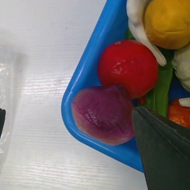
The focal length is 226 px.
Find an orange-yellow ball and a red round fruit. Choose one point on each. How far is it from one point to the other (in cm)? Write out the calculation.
Orange-yellow ball: at (171, 18), depth ≈ 22.2 cm
Red round fruit: at (128, 66), depth ≈ 25.5 cm
Gap across the image ≈ 5.7 cm
Depth gap = 25.5 - 22.2 = 3.3 cm
Straight-line distance = √(gap across the image² + depth gap²) = √(5.7² + 3.3²) = 6.6 cm
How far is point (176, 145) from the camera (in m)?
0.088
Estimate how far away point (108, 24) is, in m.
0.273
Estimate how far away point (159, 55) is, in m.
0.285
